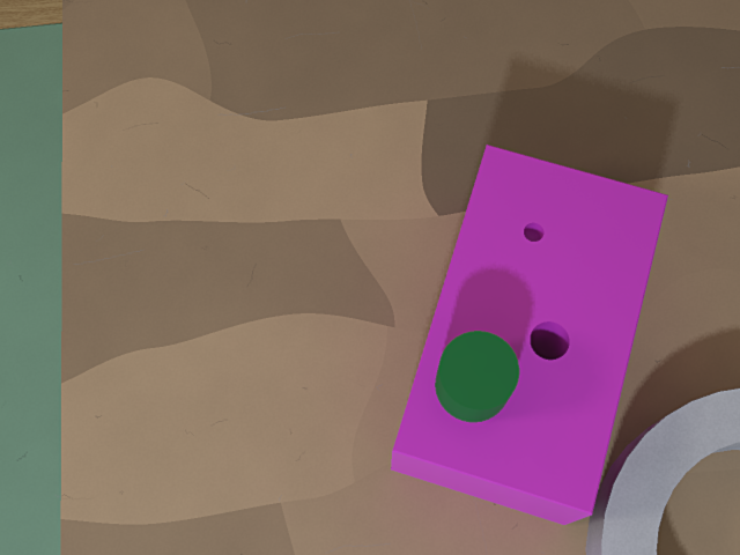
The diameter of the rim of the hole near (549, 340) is 12mm.
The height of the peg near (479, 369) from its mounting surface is 21mm.
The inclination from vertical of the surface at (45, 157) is 90 degrees.
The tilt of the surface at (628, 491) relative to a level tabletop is 0 degrees.
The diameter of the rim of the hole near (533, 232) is 6mm.
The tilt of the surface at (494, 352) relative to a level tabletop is 0 degrees.
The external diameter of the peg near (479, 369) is 23mm.
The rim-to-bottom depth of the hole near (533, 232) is 6mm.
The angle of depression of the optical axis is 72 degrees.
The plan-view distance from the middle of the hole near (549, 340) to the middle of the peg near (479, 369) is 28mm.
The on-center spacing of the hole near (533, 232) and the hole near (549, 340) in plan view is 36mm.
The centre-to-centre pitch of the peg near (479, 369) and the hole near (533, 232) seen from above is 54mm.
